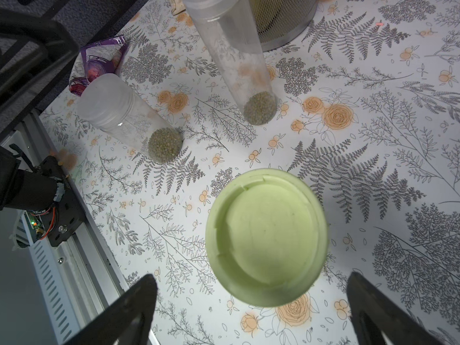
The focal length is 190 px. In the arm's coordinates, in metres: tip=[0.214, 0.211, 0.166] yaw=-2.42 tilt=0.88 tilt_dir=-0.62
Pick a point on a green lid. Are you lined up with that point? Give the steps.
Green lid: at (266, 226)
Spot straight below the gripper: (261, 279)
Error right in the image ≈ 0.004 m
Error up in the image ≈ 0.029 m
Image right, in the arm's axes = (cos(yaw), sin(yaw)) = (cos(-2.42), sin(-2.42)) = (-0.751, -0.661)
Image up, in the arm's axes = (-sin(yaw), cos(yaw)) = (0.661, -0.751)
Move = error right × image right + error up × image up = 0.004 × (-0.751, -0.661) + 0.029 × (0.661, -0.751) = (0.016, -0.024) m
Target = tip + move = (0.214, 0.211) + (0.016, -0.024) = (0.230, 0.187) m
Length of the move = √(0.016² + (-0.024)²) = 0.029 m
Lined up (within 0.02 m)? 0.029 ≥ 0.02, so no
